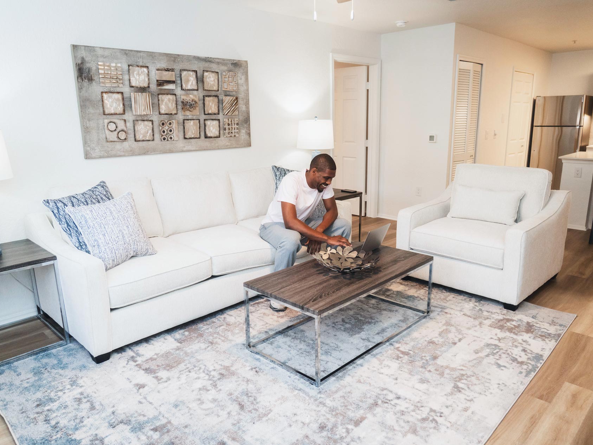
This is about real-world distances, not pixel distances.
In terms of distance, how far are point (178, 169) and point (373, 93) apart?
289 cm

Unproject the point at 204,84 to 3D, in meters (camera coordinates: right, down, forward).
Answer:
(-0.78, -1.17, 3.69)

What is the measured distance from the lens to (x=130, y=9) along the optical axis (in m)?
3.20

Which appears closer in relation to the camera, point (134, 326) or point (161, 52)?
point (134, 326)

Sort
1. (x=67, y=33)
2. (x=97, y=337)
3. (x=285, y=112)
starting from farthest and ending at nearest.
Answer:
(x=285, y=112)
(x=67, y=33)
(x=97, y=337)

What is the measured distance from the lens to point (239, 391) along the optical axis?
83.5 inches

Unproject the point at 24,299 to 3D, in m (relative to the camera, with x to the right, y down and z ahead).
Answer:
(-1.84, 0.52, 2.96)

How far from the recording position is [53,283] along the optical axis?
2.64m

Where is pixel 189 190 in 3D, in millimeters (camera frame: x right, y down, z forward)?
(-840, -250, 3408)

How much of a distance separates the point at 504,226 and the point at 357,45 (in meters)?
2.87

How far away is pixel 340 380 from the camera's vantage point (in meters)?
2.20

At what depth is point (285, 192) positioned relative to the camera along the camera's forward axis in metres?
3.09

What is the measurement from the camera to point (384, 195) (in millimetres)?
5709

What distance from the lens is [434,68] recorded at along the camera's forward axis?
4971mm

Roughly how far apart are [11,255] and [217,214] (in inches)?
57.0

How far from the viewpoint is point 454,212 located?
3600mm

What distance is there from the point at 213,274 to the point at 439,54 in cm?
370

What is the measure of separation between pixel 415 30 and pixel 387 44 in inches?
15.2

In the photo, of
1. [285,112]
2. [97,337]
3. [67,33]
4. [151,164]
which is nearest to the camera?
[97,337]

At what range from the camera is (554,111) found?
6961 mm

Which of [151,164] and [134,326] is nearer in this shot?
[134,326]

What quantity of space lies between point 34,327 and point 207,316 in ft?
3.66

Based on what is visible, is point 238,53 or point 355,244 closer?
point 355,244
